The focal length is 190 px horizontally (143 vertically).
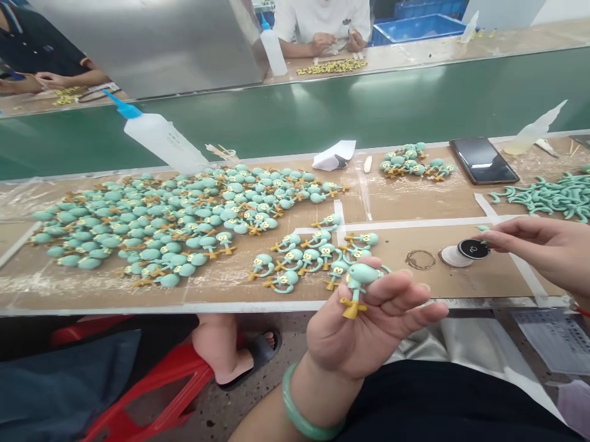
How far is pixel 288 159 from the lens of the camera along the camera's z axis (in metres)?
0.471

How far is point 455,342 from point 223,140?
1.362 metres

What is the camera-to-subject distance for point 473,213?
0.917 ft

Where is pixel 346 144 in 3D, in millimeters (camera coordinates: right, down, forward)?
(128, -248, 459)

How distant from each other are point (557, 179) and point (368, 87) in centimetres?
141.7

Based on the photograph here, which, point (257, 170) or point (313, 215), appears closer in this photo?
point (313, 215)

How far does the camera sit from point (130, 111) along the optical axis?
377 mm

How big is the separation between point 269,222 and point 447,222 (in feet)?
0.990

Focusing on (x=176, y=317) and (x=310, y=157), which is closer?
(x=310, y=157)

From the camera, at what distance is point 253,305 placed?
11.77 inches

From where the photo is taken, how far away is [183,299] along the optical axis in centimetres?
33.4

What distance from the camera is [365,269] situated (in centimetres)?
14.9

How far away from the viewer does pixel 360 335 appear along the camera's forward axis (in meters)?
0.162

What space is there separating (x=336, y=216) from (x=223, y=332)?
0.620 metres

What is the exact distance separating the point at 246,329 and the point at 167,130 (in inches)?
34.00

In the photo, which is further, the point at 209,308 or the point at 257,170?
the point at 257,170

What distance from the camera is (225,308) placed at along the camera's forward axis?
30.6cm

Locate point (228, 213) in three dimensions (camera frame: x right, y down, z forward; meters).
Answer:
(-0.114, -0.017, 0.373)

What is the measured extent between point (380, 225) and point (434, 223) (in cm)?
8.7

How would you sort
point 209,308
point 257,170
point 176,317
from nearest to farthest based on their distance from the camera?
point 209,308 < point 257,170 < point 176,317

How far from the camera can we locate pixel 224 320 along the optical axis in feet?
2.063

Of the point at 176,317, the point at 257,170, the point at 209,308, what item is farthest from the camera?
the point at 176,317

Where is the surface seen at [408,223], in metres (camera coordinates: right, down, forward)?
(0.190, 0.005, 0.298)
